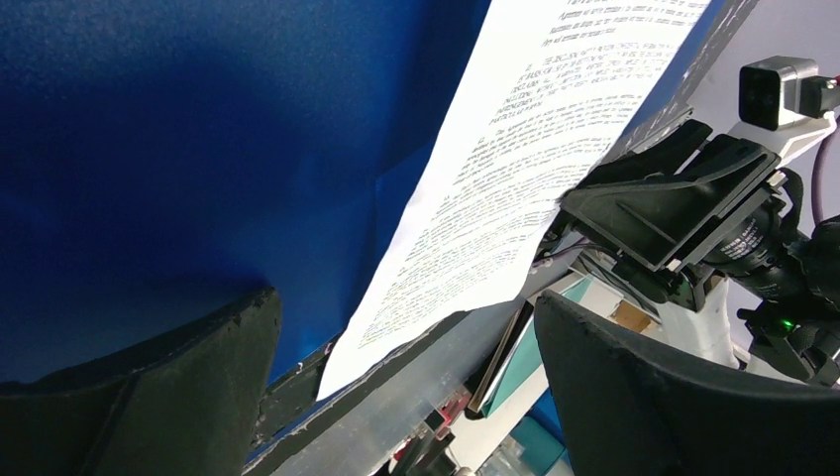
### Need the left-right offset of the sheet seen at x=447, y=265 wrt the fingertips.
Right: 2.5 centimetres.

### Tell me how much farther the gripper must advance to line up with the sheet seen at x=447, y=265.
8.4 centimetres.

